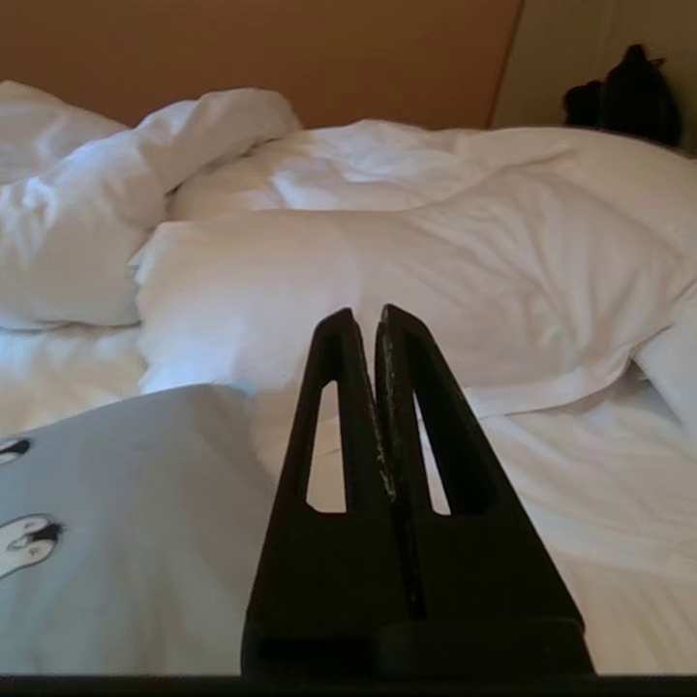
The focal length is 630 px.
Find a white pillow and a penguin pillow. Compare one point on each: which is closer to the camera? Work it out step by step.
White pillow: at (538, 279), depth ≈ 78.5 cm
Penguin pillow: at (47, 558), depth ≈ 33.9 cm
Depths: 33.9 < 78.5
Closer: penguin pillow
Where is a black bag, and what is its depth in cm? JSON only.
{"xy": [623, 105], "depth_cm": 180.7}
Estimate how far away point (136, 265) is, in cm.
84.3
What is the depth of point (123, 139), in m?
0.92
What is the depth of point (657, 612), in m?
0.52
